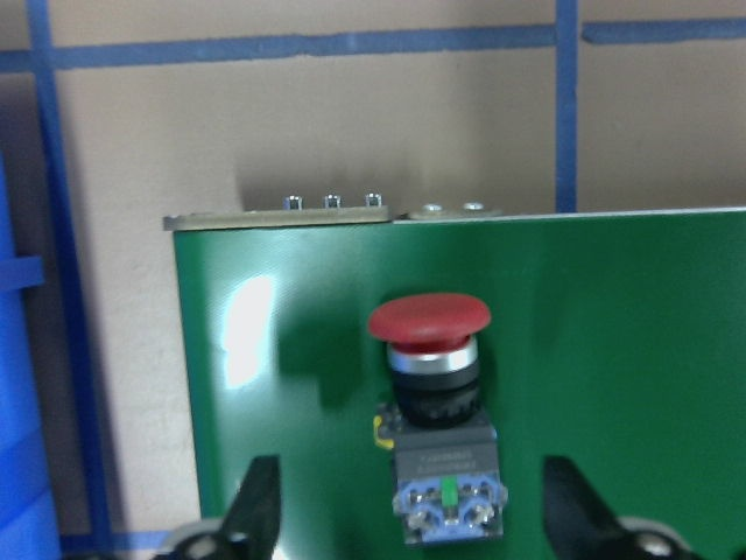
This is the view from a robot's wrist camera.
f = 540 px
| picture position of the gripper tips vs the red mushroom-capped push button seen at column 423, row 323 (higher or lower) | lower |
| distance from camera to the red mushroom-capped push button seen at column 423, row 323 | 197 mm |
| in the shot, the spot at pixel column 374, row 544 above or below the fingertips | below |
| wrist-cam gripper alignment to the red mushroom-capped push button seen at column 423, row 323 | right: 5 mm and up: 38 mm |
